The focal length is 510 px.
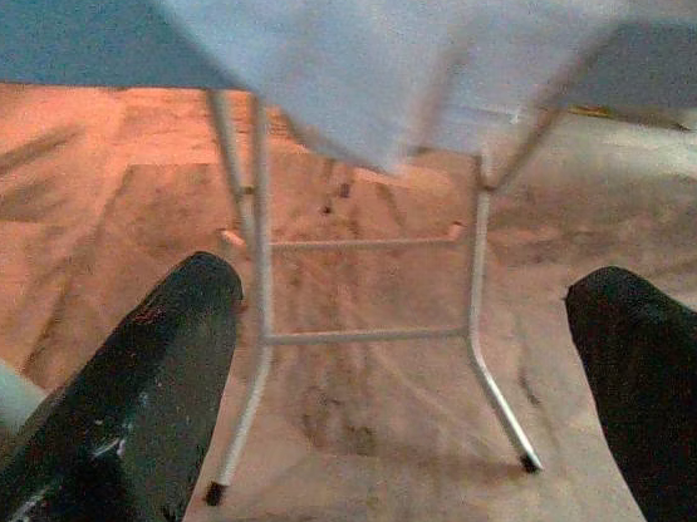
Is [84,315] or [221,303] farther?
[84,315]

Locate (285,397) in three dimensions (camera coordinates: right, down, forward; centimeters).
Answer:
(-10.6, 23.1, 87.0)

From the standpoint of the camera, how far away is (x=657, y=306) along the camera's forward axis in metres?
0.076

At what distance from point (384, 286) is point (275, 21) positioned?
88.0 cm

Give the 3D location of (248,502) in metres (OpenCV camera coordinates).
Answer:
(-0.149, 0.358, 0.761)

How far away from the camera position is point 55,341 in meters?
0.924

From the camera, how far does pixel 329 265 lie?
108.4 cm

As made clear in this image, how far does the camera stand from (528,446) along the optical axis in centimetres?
78.6

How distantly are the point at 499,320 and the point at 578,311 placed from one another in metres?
0.947

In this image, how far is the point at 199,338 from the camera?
76mm

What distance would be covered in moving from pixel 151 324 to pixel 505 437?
0.861 m

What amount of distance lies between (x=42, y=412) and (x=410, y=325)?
0.944 metres

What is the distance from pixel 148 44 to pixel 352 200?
41.60 inches

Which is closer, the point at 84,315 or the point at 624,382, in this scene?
the point at 624,382

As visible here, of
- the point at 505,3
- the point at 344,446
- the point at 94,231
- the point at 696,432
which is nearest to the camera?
the point at 696,432

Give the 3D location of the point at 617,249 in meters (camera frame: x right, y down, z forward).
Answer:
(0.635, -0.028, 1.179)

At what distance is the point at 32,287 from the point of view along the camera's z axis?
1006 millimetres

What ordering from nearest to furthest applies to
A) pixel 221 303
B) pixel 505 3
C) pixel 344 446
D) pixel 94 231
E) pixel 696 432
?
pixel 696 432 < pixel 221 303 < pixel 505 3 < pixel 344 446 < pixel 94 231

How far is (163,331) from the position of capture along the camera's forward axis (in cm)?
7.0

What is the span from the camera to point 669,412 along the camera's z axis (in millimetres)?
69

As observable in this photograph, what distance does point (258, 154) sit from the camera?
0.699 meters

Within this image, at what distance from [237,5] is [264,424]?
754 millimetres
